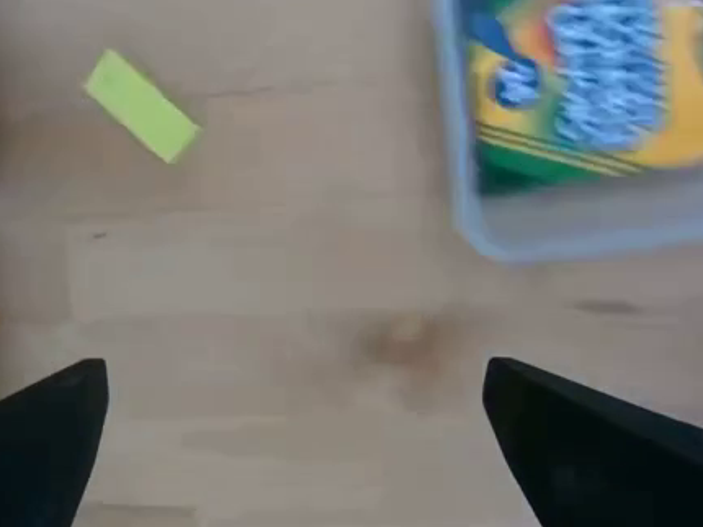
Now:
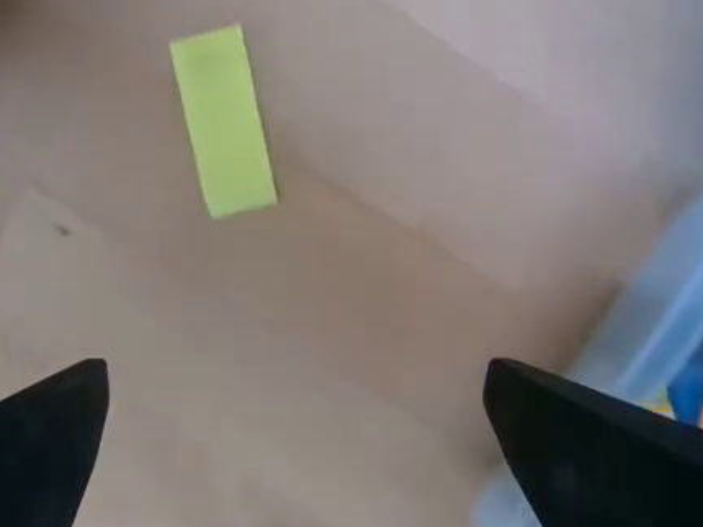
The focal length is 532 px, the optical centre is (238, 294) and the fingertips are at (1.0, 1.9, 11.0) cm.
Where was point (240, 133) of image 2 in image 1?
[151, 104]
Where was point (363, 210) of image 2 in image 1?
[251, 94]
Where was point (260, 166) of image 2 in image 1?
[175, 115]
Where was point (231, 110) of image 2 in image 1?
[138, 95]
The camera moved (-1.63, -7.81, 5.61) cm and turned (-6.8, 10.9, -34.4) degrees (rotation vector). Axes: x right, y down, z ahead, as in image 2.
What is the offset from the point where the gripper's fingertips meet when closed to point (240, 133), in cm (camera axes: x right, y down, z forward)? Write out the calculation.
Match in image 1: (151, 104)
Lens distortion: small
Without the rotation = (151, 104) rotated by (6.8, -10.9, 34.4) degrees = (197, -23)
Disparity in y = -23 - 133 = -156 px
Pixels from centre = -23 - 294 = -317 px
Depth = (focal length · move down - pixels from centre · move ahead) / disparity = (532 · (-7.81) - (-317) · 5.61) / (-156) = (-4154.92 - (-1778.37)) / (-156) = -2376.55 / (-156) = 15.2 cm
Right of the camera = (x - centre x) · depth / focal length = (240 - 238) · 15.2 / 532 = 0.1 cm
Down from the camera = (y - centre y) · depth / focal length = (133 - 294) · 15.2 / 532 = -4.6 cm
Offset = (right, down, depth) - fingertips = (0.1, -4.6, 15.2) - (1.0, 1.9, 11.0) = (-0.9, -6.5, 4.2) cm
If I closed now, would that point be between the fingertips? no
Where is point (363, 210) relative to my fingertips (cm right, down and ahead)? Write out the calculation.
Match in image 1: (251, 94)
Lens distortion: small
Without the rotation = (251, 94) rotated by (6.8, -10.9, 34.4) degrees = (289, 39)
Disparity in y = 39 - 210 = -171 px
Pixels from centre = 39 - 294 = -255 px
Depth = (focal length · move down - pixels from centre · move ahead) / disparity = (532 · (-7.81) - (-255) · 5.61) / (-171) = (-4154.92 - (-1430.55)) / (-171) = -2724.37 / (-171) = 15.9 cm
Right of the camera = (x - centre x) · depth / focal length = (363 - 238) · 15.9 / 532 = 3.7 cm
Down from the camera = (y - centre y) · depth / focal length = (210 - 294) · 15.9 / 532 = -2.5 cm
Offset = (right, down, depth) - fingertips = (3.7, -2.5, 15.9) - (1.0, 1.9, 11.0) = (2.7, -4.4, 4.9) cm
If I closed now, would that point be between the fingertips? no
